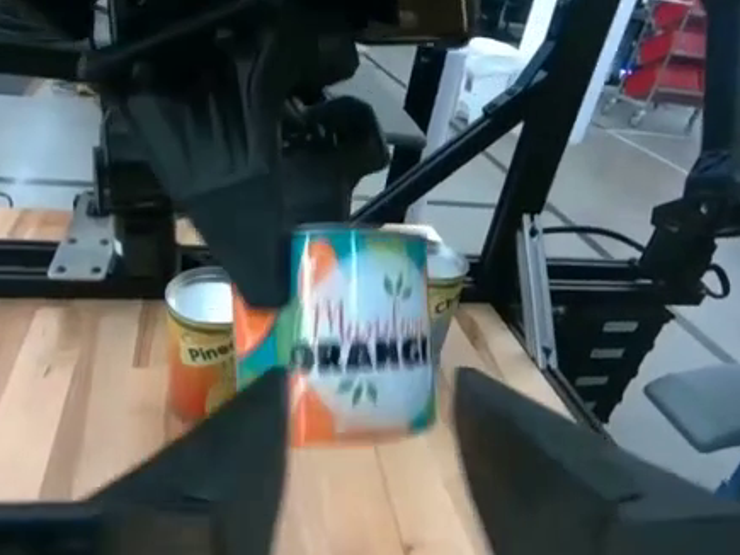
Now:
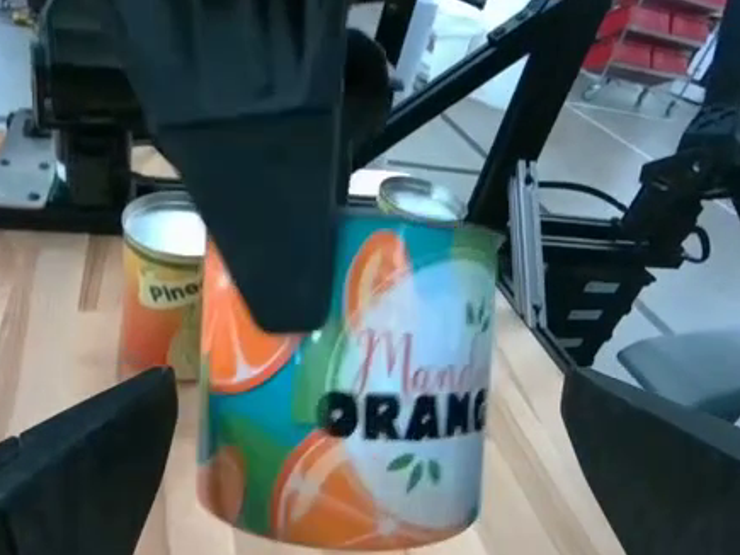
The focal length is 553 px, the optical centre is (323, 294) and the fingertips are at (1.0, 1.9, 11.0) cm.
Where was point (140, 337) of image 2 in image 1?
[183, 391]
